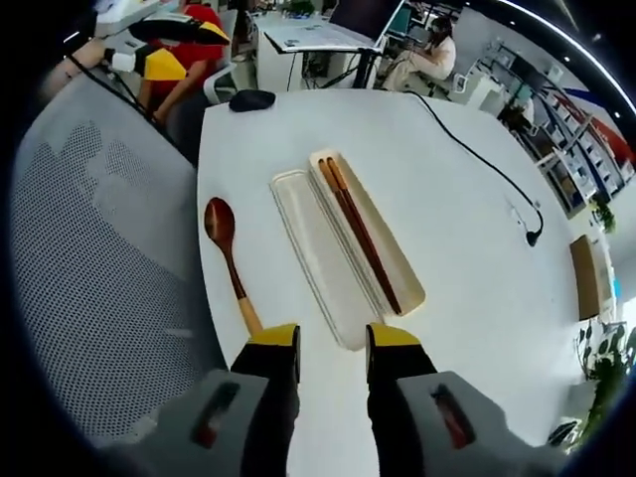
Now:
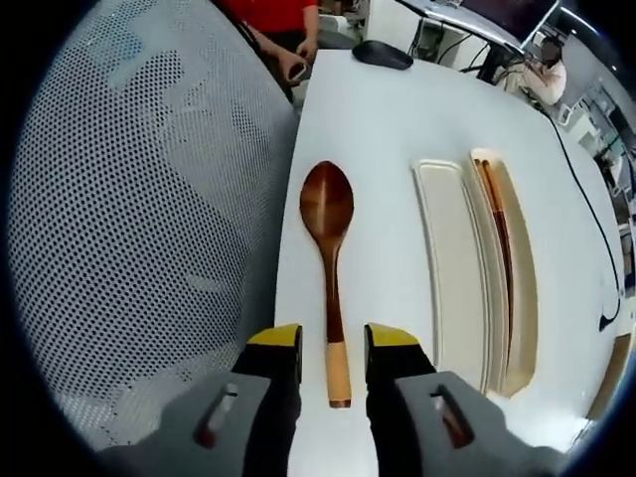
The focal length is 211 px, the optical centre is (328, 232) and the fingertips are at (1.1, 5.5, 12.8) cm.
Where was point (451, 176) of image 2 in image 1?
[300, 179]
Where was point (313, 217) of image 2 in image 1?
[212, 232]
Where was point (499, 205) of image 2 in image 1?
[342, 185]
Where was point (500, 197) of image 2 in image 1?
[343, 180]
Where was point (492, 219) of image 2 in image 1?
[332, 197]
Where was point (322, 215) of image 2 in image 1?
[216, 229]
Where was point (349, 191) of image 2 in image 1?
[230, 212]
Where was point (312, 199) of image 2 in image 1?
[210, 223]
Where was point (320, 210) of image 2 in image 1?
[214, 227]
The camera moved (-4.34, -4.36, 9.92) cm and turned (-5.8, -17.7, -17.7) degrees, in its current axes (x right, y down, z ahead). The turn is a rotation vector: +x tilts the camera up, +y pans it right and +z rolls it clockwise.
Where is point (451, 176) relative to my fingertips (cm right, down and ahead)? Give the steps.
Match in image 1: (300, 179)
Lens distortion: too large to triangulate
Estimated depth ~ 17.5 cm
Right of the camera ~ 12.0 cm
Down from the camera ~ -5.5 cm
Offset = (right, down, depth) - fingertips = (12.0, -5.5, 17.5) - (1.1, 5.5, 12.8) = (10.9, -11.0, 4.7) cm
Would closing now pinch that exact spot? no
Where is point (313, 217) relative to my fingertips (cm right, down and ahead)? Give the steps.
Match in image 1: (212, 232)
Lens distortion: too large to triangulate
Estimated depth ~ 15.1 cm
Right of the camera = (x - centre x) * depth / focal length = (313 - 328) * 15.1 / 211 = -1.1 cm
Down from the camera = (y - centre y) * depth / focal length = (217 - 232) * 15.1 / 211 = -1.1 cm
Offset = (right, down, depth) - fingertips = (-1.1, -1.1, 15.1) - (1.1, 5.5, 12.8) = (-2.2, -6.6, 2.3) cm
Would closing now pinch that exact spot? no
